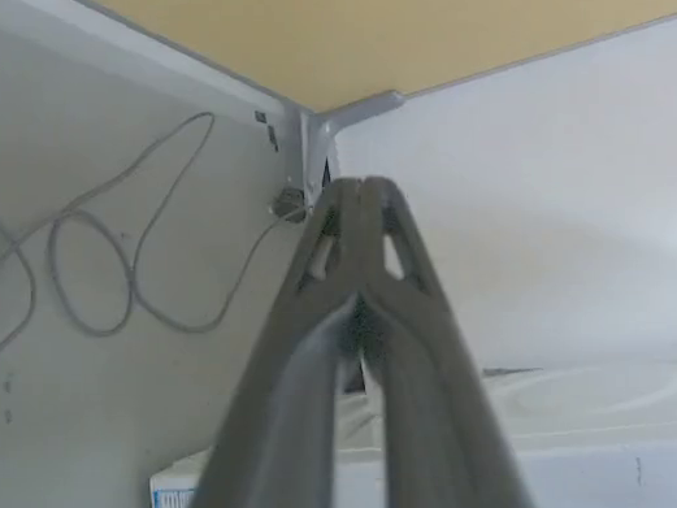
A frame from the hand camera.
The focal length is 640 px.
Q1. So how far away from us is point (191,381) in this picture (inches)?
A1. 34.4 inches

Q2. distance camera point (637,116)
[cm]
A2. 102.5 centimeters

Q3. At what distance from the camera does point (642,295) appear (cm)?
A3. 101.1 centimeters

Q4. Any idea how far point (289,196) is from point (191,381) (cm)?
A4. 41.2 centimeters

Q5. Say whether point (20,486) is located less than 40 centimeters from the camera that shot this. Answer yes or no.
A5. No

